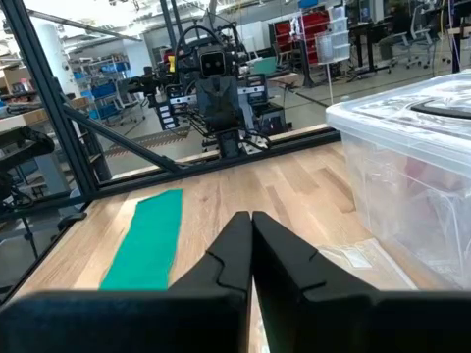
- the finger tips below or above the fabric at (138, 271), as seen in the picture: above
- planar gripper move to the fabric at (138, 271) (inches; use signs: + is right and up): (-4.9, -8.8)
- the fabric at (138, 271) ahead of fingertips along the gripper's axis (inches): 10.5
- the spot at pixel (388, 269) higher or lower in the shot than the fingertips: lower
